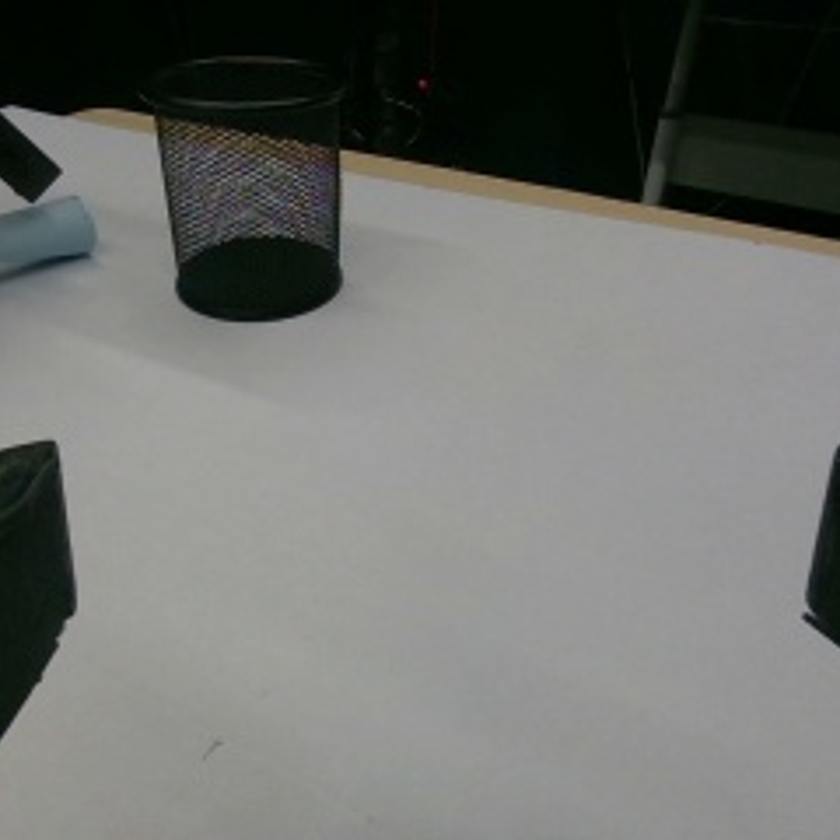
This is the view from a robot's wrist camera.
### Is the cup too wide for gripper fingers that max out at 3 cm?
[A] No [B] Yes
[B]

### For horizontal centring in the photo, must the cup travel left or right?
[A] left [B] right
[B]

